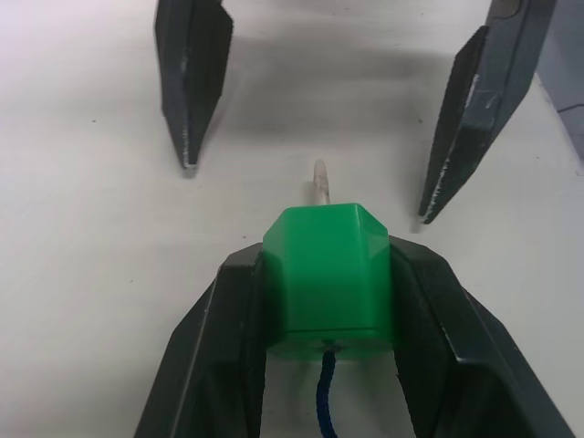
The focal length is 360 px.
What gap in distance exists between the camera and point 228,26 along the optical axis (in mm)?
120

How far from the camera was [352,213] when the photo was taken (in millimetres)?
80

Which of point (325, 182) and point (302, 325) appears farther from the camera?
point (325, 182)

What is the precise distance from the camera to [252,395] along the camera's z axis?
0.063 meters

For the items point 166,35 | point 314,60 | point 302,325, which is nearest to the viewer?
point 302,325

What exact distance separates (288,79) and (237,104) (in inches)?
0.91

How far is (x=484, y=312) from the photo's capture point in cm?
6.3

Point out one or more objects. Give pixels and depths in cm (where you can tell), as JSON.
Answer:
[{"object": "green block", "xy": [328, 274], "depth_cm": 7.4}, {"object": "dark-blue lace", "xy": [324, 402]}]

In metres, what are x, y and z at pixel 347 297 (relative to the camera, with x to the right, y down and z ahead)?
(0.011, 0.016, 0.071)

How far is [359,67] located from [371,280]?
100mm

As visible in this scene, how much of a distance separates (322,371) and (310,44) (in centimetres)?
12.5

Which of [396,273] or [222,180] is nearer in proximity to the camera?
[396,273]

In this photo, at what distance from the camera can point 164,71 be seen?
10.2cm

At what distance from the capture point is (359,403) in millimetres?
85

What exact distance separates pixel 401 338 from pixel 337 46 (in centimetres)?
12.0

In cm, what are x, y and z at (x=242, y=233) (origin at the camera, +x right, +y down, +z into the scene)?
(-1.5, 0.4, 10.5)

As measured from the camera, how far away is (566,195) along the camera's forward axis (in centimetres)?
11.3

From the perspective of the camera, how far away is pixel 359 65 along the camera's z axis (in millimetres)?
142
